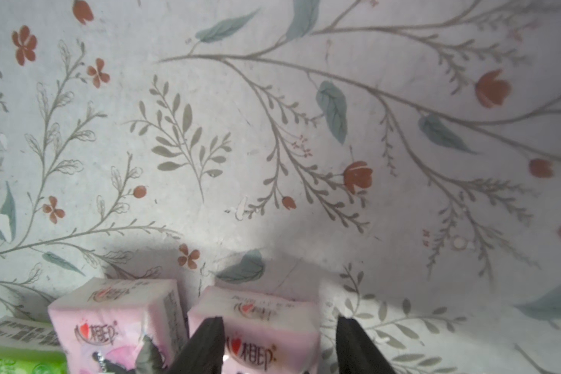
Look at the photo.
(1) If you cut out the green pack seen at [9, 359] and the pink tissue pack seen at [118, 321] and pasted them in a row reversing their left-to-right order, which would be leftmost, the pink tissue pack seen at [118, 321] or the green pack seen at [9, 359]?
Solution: the pink tissue pack
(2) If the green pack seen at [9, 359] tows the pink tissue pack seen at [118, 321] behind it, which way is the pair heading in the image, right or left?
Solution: left
